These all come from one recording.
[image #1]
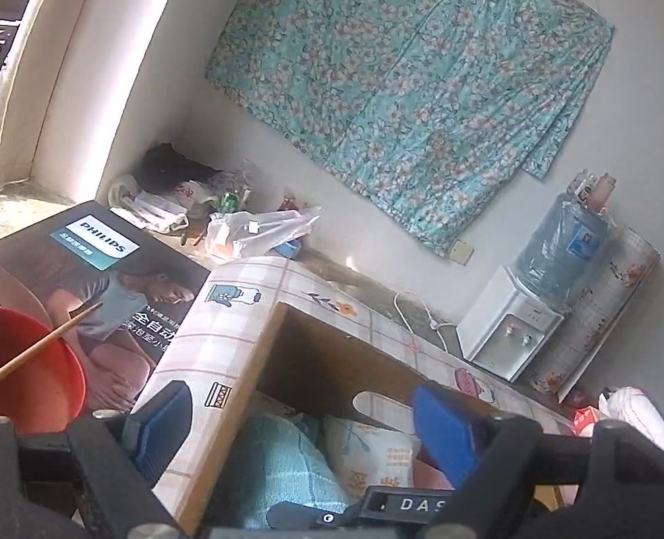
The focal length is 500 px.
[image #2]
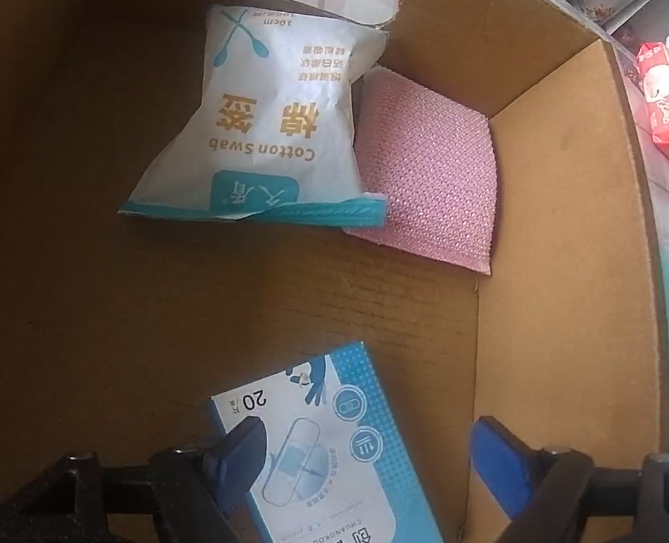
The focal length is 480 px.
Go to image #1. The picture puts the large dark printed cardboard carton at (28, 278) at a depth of 0.52 meters.
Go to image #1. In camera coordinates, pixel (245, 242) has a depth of 1.66 meters.
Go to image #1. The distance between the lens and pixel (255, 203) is 2.03 meters.
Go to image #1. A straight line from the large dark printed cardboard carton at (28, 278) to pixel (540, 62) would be 1.83 meters long.
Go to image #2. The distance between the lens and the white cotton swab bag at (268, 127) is 0.20 meters.
